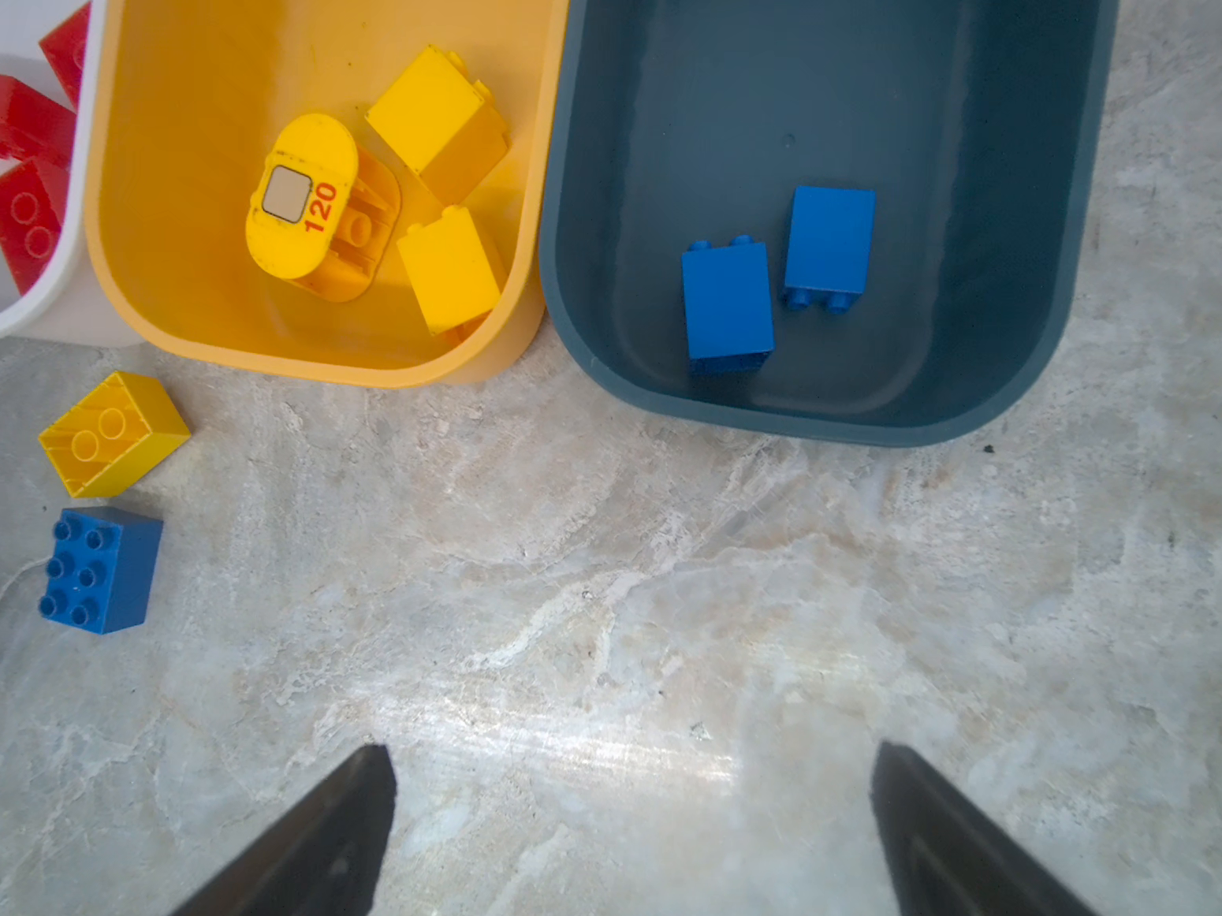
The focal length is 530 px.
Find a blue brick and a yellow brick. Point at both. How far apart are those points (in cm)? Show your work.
Blue brick: at (728, 293), depth ~ 19.9 cm
Yellow brick: at (449, 254), depth ~ 20.8 cm
Gap in the image plane ~ 10.9 cm
Depth gap = 20.8 - 19.9 = 0.9 cm
Distance = sqrt(gap in the image plane**2 + depth gap**2) = sqrt(10.9**2 + 0.9**2) = 10.9 cm
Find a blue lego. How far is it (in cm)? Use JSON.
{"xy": [102, 560], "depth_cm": 23.9}
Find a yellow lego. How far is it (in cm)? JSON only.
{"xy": [118, 431], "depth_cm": 23.6}
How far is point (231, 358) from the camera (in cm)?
18.3
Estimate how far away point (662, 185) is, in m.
0.232
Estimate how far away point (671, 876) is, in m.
0.234
